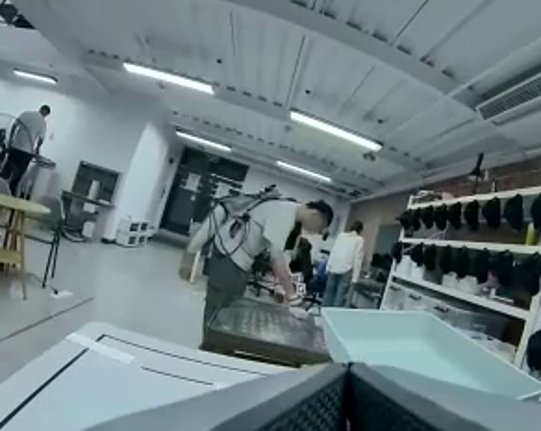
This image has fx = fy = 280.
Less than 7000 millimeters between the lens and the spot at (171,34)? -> Yep
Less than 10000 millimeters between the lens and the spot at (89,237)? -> Yep
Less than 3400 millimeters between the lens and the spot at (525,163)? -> Yep
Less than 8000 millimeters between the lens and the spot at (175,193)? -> Yep
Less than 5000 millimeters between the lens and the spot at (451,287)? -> Yep
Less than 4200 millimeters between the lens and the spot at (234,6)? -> Yep
